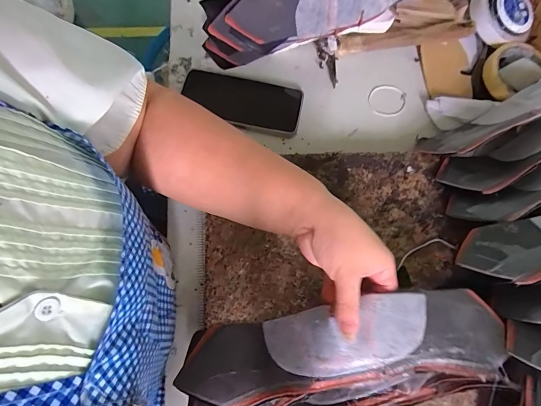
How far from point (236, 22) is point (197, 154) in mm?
228

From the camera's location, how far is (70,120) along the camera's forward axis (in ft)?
0.843

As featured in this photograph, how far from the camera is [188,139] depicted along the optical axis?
329mm

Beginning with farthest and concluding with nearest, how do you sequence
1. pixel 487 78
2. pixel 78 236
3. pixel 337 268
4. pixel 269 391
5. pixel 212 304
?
pixel 487 78, pixel 212 304, pixel 269 391, pixel 337 268, pixel 78 236

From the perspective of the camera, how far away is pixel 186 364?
344mm

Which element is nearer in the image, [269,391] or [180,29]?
[269,391]

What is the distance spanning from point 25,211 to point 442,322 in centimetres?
32.4

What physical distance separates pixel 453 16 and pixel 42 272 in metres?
0.594

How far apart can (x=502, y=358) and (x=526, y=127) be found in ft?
1.020

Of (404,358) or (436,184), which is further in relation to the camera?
(436,184)

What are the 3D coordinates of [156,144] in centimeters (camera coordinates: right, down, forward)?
(-10.6, -5.5, 33.1)

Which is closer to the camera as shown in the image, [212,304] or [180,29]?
[212,304]

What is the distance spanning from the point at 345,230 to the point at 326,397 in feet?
0.506

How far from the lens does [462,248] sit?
1.198 feet

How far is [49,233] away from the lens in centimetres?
21.2

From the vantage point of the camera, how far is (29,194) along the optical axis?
0.683 feet

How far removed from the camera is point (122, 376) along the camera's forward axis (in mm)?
235

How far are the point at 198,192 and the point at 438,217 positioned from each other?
0.282 metres

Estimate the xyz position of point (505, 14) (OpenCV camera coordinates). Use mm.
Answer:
(336, -271, 511)

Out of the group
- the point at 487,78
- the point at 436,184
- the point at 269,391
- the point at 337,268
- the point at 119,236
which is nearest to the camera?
the point at 119,236

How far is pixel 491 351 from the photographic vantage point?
11.80 inches

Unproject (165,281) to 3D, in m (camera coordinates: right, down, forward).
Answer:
(-0.098, 0.073, 0.335)

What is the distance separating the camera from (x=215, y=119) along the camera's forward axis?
344mm
